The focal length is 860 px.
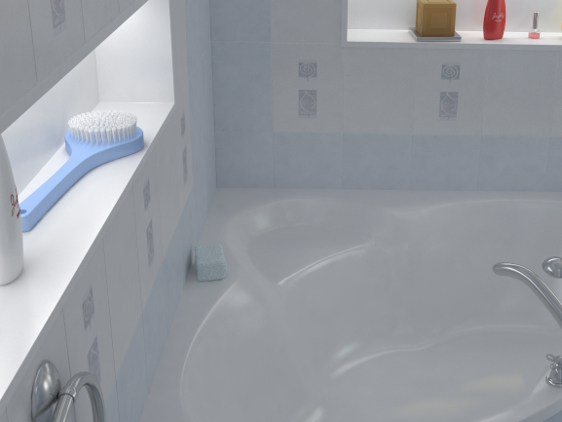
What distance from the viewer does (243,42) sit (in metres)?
3.00

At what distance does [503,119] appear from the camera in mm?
3059

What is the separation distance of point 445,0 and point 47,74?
6.67ft

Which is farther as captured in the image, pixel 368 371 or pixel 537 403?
pixel 368 371

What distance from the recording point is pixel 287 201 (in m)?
3.14

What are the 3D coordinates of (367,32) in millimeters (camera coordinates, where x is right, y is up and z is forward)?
(315, 649, 3103)

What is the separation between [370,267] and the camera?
118 inches

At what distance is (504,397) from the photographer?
273 centimetres

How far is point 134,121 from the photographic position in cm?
198

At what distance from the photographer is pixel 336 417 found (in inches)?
105

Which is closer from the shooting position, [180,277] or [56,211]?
[56,211]

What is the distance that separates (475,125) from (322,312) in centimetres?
88

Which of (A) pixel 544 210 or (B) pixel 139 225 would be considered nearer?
(B) pixel 139 225

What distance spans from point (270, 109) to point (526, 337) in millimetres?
1223

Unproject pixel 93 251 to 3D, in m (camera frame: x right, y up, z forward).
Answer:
(-0.33, -0.07, 1.56)

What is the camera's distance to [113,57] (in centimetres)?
226

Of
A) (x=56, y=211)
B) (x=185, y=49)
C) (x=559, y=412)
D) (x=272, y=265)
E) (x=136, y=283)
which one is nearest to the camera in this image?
(x=56, y=211)

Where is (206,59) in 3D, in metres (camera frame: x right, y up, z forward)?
(-0.25, 0.51, 2.92)

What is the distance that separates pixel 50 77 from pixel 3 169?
170 millimetres

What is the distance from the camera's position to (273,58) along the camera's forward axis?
302 cm

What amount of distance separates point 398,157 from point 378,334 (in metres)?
0.65

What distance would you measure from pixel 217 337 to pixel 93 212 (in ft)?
2.72

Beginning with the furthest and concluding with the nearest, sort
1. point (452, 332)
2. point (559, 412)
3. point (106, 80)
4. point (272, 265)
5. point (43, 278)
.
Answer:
point (452, 332) → point (272, 265) → point (106, 80) → point (559, 412) → point (43, 278)
